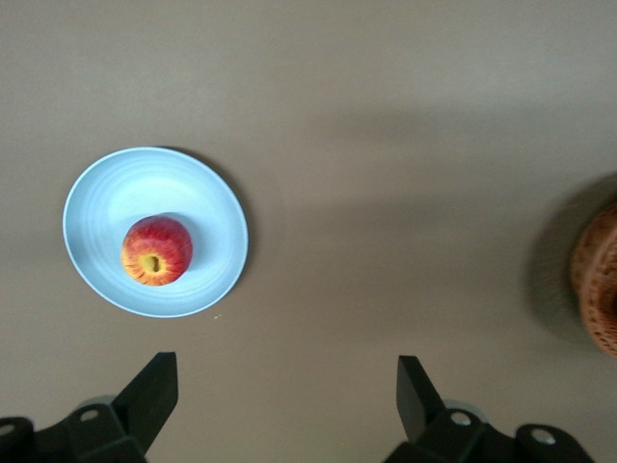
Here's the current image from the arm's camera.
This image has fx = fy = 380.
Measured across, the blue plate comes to 20 cm.
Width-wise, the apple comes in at 7 cm.
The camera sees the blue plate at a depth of 41 cm.
